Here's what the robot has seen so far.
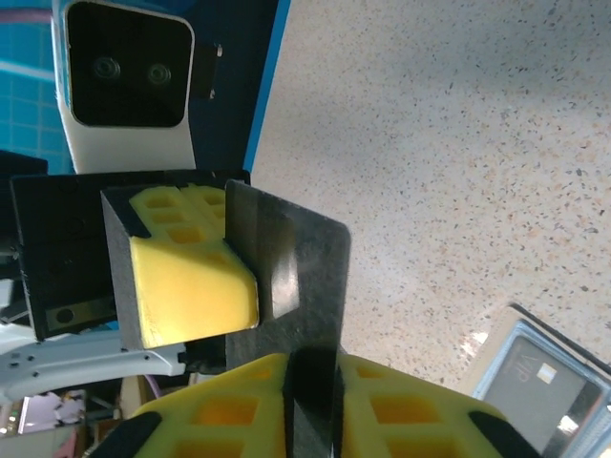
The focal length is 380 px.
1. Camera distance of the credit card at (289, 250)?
It's roughly 8.8 cm from the lens.
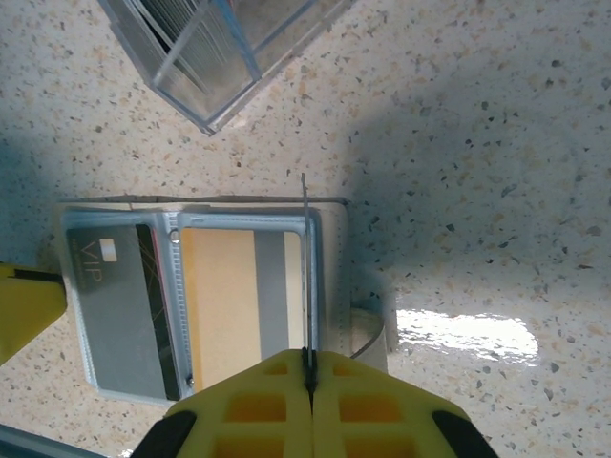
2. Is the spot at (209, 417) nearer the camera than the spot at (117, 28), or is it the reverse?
The spot at (209, 417) sits closer.
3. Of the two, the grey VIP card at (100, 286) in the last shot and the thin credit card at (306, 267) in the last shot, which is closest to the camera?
The thin credit card, it seems.
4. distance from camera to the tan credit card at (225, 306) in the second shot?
Roughly 15.6 cm from the viewpoint.
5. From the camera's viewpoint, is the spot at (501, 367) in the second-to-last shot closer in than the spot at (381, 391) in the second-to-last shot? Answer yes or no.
No
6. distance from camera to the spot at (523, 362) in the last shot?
Approximately 12.8 cm.
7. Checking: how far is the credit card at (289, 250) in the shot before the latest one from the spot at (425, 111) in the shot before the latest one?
31.2 cm or so.
